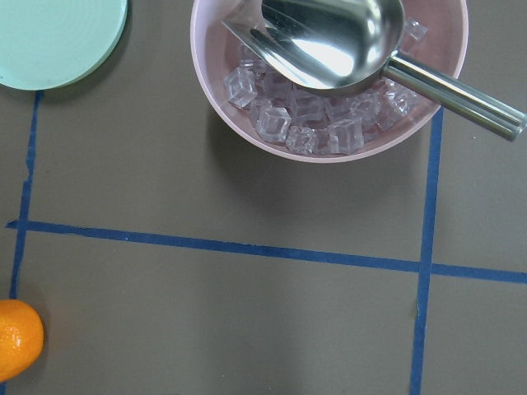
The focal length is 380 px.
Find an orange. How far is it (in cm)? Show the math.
Pixel: (20, 324)
Edges: (21, 302), (21, 371)
Span in the image = 371 - 302 = 69 px
True span ≈ 6.3 cm
Depth = focal length · true span / span in the image = 380 · 6.3 / 69 = 34.7 cm
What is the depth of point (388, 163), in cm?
36.2
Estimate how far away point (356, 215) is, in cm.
36.3
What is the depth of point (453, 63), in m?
0.274
